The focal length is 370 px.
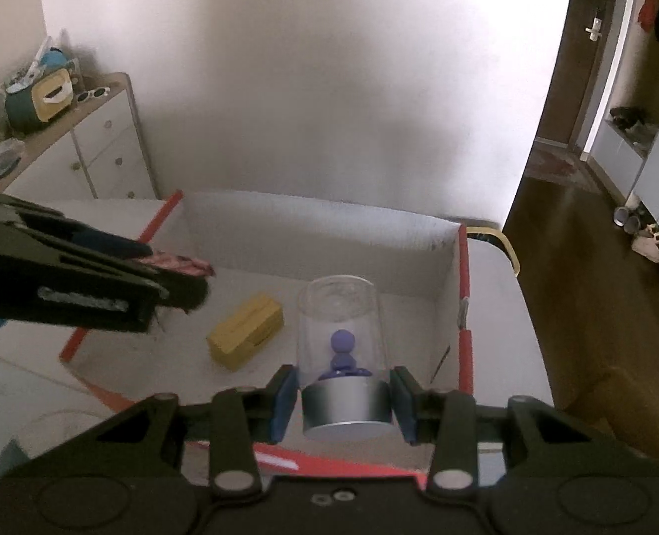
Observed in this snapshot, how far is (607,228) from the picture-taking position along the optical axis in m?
1.726

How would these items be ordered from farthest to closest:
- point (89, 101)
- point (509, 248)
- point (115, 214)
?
point (509, 248), point (89, 101), point (115, 214)

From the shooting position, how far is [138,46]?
89.0 centimetres

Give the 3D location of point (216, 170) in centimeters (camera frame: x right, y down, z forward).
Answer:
(-39.2, -33.7, 121.2)

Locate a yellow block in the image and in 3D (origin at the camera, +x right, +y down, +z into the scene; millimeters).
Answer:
[246,329], at (-73, 54, 318)

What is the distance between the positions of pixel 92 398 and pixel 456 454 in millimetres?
363

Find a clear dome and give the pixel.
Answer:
(340, 337)

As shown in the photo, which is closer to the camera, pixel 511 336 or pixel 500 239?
pixel 511 336

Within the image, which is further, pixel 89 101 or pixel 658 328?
pixel 658 328

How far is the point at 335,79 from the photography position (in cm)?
94.8

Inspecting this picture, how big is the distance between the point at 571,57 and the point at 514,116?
180.6 centimetres

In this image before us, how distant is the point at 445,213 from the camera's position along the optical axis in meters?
1.229

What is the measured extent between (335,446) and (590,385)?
0.312 meters

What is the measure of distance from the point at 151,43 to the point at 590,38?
2.654m

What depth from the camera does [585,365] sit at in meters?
1.130

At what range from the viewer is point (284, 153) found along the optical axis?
1143 millimetres

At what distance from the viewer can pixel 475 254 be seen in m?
0.438

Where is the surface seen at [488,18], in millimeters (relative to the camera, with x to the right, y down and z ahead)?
(405, -663, 746)

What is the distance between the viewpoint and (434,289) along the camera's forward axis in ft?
1.202
